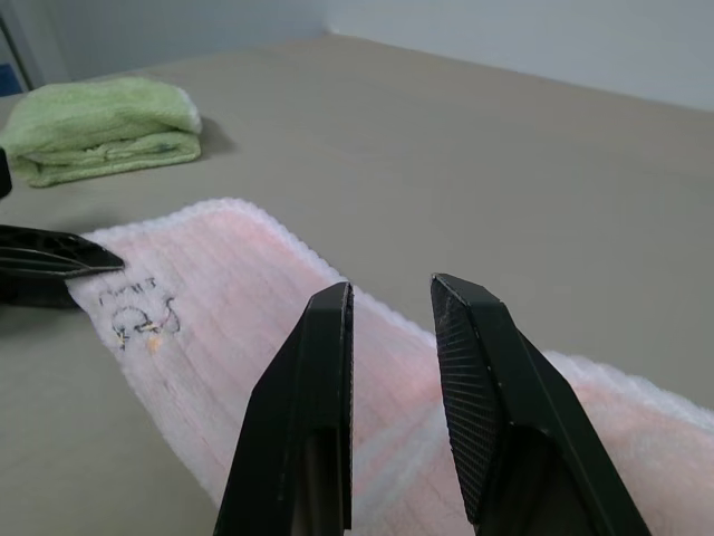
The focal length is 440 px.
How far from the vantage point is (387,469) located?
0.172 metres

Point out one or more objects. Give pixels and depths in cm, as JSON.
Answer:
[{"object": "towel", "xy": [223, 325], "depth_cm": 23.1}]

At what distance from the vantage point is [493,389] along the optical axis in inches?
2.49

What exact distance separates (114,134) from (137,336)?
24.2 cm

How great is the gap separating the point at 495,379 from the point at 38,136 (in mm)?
429

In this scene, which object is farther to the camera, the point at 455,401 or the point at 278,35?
the point at 278,35

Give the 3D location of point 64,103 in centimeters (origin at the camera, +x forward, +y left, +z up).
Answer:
(39.5, 26.2, 14.9)

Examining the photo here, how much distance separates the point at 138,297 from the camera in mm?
248

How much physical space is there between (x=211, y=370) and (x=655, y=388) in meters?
0.210

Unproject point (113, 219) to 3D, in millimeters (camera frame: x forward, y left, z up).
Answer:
(334, 183, 37)

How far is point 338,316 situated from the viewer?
0.077 meters

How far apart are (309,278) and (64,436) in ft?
0.476

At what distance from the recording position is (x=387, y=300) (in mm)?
255

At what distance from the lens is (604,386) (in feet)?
0.673

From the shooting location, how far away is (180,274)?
26.7 cm

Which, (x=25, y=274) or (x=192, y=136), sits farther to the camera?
(x=192, y=136)

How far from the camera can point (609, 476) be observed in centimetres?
5.7

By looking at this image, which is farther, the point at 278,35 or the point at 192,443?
the point at 278,35
